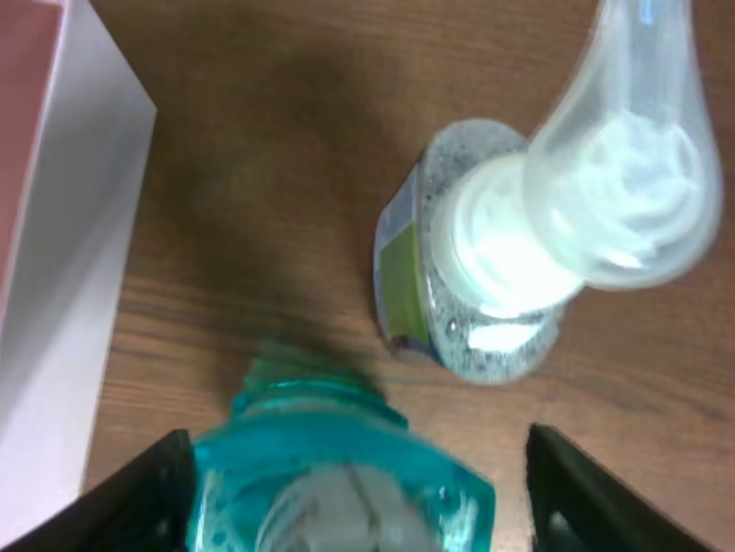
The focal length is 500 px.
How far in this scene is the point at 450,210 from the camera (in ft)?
0.43

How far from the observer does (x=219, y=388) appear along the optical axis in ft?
0.76

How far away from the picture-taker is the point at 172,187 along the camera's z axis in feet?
0.78

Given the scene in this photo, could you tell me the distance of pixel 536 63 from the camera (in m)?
0.27

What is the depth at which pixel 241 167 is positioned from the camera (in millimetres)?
244

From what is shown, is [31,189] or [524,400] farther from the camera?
[524,400]

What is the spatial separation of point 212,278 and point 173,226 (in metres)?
0.03

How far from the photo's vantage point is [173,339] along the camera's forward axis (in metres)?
0.23

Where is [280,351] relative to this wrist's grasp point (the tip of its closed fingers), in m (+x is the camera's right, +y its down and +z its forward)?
(-0.037, 0.002, 0.143)

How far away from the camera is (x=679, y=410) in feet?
0.86

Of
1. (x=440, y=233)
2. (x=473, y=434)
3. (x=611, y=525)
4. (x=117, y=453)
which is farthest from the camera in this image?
(x=473, y=434)

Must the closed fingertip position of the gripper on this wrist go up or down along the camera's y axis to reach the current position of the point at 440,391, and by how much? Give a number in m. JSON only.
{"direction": "down", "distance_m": 0.022}

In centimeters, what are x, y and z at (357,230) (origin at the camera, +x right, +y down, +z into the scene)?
(-0.5, -2.3, 24.9)

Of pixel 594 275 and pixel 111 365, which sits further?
pixel 111 365

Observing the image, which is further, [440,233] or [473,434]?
[473,434]

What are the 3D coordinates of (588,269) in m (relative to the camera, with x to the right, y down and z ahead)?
(0.040, -0.001, 0.090)

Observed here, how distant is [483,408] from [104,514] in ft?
0.69

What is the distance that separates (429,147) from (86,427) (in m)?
0.19

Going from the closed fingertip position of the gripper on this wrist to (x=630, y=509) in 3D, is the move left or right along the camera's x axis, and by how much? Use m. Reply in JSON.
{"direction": "right", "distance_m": 0.039}

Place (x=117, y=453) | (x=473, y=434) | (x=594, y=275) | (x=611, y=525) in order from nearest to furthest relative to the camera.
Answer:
(x=611, y=525)
(x=594, y=275)
(x=117, y=453)
(x=473, y=434)

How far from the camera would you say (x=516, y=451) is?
0.815 ft

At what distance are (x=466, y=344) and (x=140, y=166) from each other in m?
0.17

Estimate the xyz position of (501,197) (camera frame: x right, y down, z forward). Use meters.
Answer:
(0.032, -0.019, 0.120)

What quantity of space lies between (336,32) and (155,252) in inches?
5.76

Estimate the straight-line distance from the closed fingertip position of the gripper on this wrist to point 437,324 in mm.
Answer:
62

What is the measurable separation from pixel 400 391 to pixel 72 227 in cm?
15.9

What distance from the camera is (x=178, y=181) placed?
0.24m
